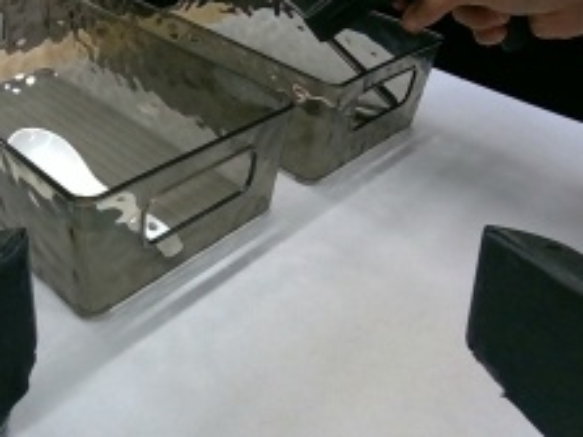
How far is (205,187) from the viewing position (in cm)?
37.7

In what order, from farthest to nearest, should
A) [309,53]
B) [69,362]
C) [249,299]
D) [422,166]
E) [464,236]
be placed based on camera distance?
[309,53]
[422,166]
[464,236]
[249,299]
[69,362]

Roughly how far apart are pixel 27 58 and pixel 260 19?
226 mm

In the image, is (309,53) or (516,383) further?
(309,53)

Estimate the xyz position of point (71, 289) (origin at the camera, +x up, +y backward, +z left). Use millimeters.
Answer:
(-34, -262, 106)

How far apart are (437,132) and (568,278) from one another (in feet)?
1.429

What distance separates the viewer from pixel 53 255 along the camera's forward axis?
261 mm

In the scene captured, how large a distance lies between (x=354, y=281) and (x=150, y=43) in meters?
0.211

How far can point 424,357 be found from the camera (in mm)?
299

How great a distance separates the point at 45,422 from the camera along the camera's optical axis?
226 mm

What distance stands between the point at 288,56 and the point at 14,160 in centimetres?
35.5

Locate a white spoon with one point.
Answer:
(53, 160)

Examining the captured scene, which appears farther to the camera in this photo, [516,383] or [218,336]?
[218,336]

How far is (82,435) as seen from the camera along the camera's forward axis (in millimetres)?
226

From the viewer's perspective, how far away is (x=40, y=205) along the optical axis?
0.808 ft

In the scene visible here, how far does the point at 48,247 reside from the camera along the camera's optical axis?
0.854ft

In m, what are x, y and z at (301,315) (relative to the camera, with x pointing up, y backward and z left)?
(-0.051, -0.306, -0.004)

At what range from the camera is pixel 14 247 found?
8.5 centimetres
